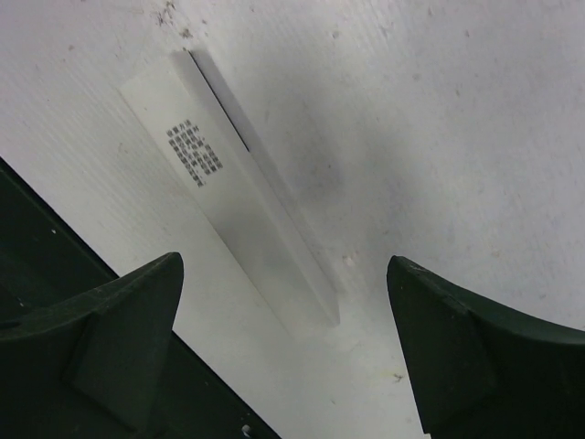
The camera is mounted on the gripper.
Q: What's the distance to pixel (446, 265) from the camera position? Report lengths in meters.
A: 0.201 m, roughly.
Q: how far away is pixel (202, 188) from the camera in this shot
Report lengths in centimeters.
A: Estimated at 15.6 cm.
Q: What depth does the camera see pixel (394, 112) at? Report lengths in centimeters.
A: About 16.6 cm.
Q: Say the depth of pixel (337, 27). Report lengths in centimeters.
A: Around 15.2 cm.
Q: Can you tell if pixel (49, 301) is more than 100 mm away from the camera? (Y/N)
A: Y
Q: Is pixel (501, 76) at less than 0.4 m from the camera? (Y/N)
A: Y
